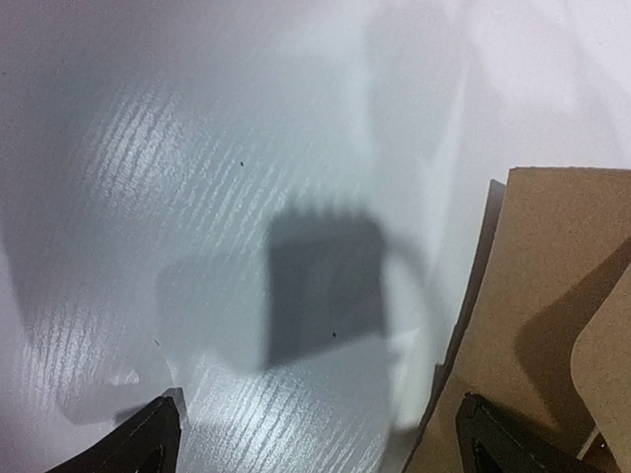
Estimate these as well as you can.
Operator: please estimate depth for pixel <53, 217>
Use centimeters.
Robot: 8 centimeters
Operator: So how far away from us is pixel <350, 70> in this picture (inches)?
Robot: 4 inches
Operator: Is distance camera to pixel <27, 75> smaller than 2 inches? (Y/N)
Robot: N
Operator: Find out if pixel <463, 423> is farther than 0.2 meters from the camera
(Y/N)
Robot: N
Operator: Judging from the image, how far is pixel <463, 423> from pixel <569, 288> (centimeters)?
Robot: 5 centimeters
